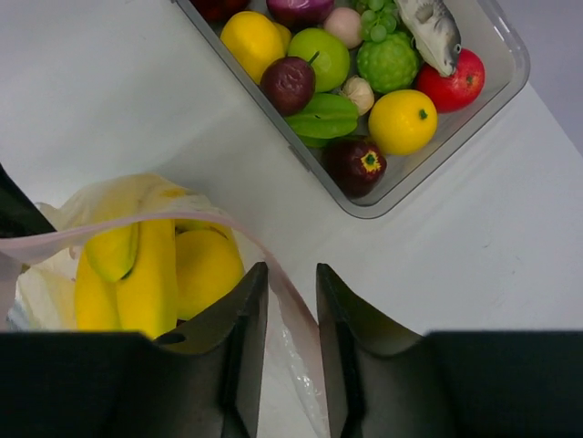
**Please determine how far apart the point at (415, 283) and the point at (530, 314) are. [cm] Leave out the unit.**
19.9

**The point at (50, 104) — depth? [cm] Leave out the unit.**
40.4

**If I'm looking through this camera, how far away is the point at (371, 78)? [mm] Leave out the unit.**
438

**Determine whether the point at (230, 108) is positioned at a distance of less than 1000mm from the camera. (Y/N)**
Y

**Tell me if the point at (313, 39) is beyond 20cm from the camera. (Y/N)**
Y

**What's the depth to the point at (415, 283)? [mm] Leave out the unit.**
495

